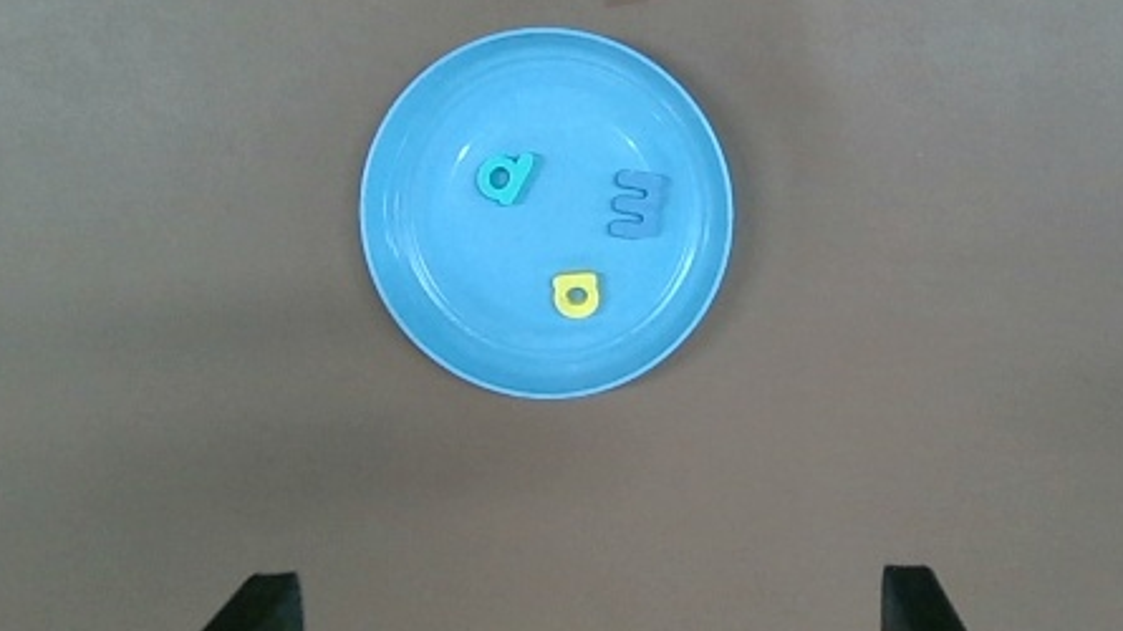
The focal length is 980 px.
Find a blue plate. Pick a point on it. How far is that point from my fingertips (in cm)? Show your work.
Where the fingertips would meet: at (597, 587), depth ~ 16.4 cm
Blue plate: at (435, 271), depth ~ 53.8 cm
Forward = object depth - fingertip depth = 53.8 - 16.4 = 37.4 cm
Right of the fingertips ~ -11.3 cm
Down from the fingertips ~ -3.3 cm
Straight-line distance = sqrt(forward**2 + right**2 + down**2) = sqrt(37.4**2 + (-11.3)**2 + (-3.3)**2) = 39.2 cm
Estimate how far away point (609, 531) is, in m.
0.562
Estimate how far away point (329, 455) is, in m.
0.557
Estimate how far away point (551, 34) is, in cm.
51.2
